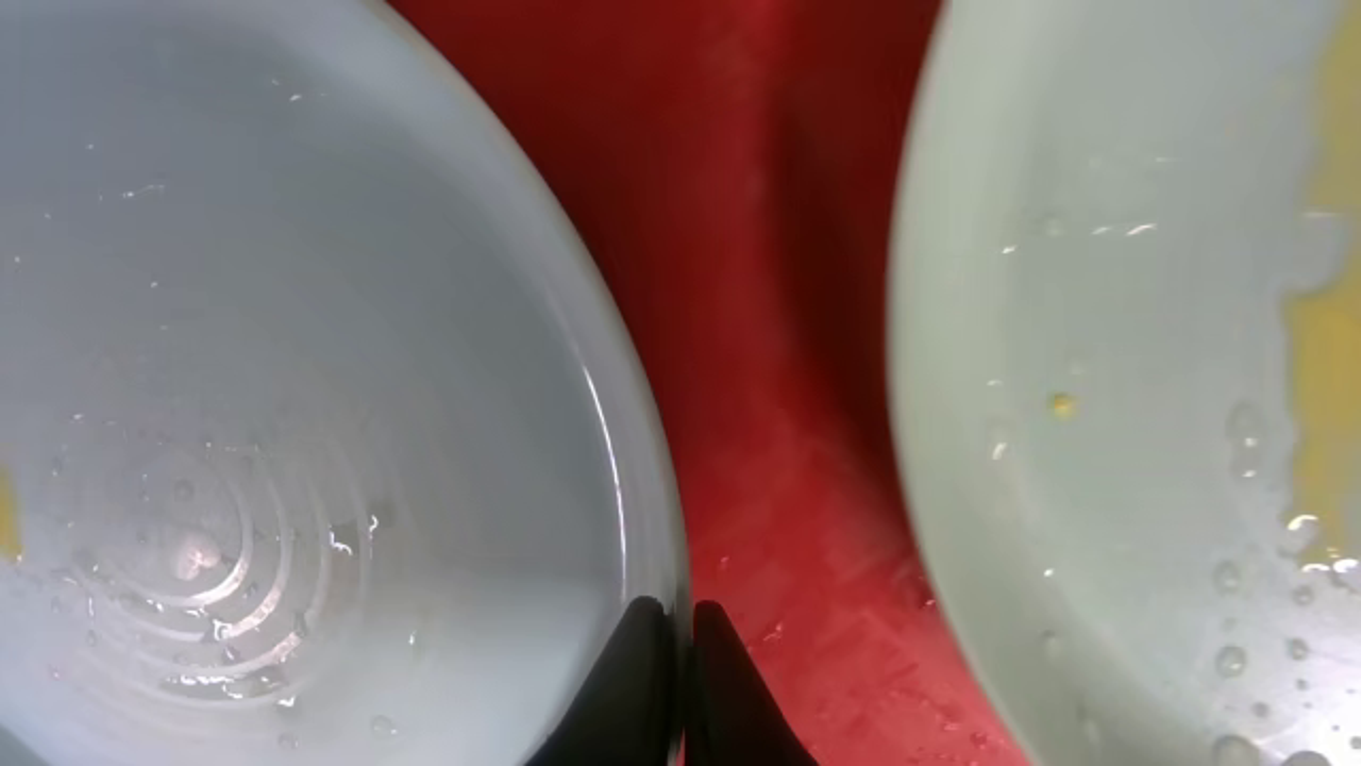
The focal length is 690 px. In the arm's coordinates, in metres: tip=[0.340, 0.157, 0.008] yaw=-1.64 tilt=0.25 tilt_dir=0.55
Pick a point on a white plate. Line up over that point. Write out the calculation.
White plate: at (1109, 245)
Going straight down, the gripper lands at: (685, 585)
Gap right in the image ≈ 0.052 m
Gap up in the image ≈ 0.053 m
Image right, in the arm's axes = (cos(yaw), sin(yaw)) = (cos(-1.64), sin(-1.64)) = (-0.069, -0.998)
Image up, in the arm's axes = (-sin(yaw), cos(yaw)) = (0.998, -0.069)
Move = gap right · image right + gap up · image up = 0.052 · (-0.069, -0.998) + 0.053 · (0.998, -0.069) = (0.049, -0.056) m
Goal = tip + move = (0.340, 0.157) + (0.049, -0.056) = (0.389, 0.101) m
Distance to move = √(0.049² + (-0.056)²) = 0.074 m
Lined up before the move (within 0.02 m)? 0.074 ≥ 0.02, so no
